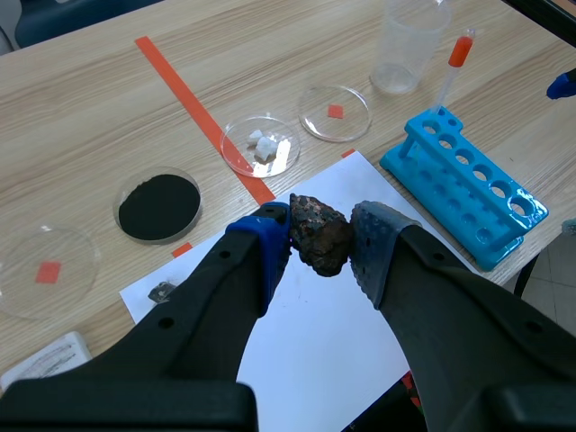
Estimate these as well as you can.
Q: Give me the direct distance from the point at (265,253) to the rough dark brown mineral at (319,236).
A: About 28 millimeters, straight-line.
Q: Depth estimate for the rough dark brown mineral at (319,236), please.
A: 135 millimeters.
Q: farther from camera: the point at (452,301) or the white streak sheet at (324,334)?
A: the white streak sheet at (324,334)
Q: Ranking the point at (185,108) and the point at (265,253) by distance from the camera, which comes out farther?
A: The point at (185,108), by depth.
